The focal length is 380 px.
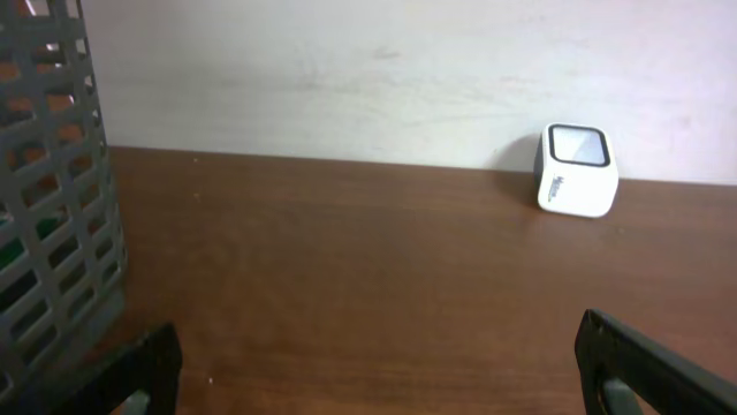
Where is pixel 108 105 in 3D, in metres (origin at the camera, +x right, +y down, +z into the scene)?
(-0.452, -0.178, 0.643)

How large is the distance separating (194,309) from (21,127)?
0.622 feet

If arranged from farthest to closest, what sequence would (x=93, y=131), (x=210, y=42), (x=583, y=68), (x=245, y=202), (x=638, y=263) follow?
(x=210, y=42), (x=583, y=68), (x=245, y=202), (x=638, y=263), (x=93, y=131)

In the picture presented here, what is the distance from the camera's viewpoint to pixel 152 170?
0.577m

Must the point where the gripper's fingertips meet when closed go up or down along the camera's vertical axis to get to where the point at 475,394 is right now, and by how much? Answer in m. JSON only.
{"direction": "down", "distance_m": 0.099}

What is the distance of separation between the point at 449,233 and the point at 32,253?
14.56 inches

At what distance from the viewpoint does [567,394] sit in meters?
0.061

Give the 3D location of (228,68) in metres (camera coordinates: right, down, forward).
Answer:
(-0.223, -0.221, 0.590)

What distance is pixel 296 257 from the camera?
0.395 metres

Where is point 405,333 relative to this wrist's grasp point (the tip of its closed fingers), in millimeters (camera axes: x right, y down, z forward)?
(32, 71, 216)

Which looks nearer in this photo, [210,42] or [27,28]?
[27,28]

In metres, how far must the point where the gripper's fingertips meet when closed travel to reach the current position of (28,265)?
0.228

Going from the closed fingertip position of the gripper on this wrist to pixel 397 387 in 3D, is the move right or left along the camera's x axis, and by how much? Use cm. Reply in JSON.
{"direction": "right", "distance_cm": 2.2}

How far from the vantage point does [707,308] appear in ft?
1.131

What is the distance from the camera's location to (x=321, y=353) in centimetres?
29.3

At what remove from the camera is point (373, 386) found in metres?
0.269

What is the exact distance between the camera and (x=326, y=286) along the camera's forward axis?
0.359 m

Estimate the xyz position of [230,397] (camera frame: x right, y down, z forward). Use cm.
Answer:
(-3.2, 4.3, 8.5)

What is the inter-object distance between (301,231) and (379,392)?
0.220 meters

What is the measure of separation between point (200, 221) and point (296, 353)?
0.237 meters

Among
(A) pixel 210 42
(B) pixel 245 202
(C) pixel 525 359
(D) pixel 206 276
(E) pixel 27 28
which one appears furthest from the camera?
(A) pixel 210 42

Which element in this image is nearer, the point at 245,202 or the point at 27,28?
the point at 27,28

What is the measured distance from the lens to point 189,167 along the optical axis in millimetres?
589

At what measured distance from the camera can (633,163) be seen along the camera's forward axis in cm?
59.5

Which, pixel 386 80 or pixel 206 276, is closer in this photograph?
pixel 206 276

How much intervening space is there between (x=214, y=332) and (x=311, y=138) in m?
0.396

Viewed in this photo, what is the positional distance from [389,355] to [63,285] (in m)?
0.232
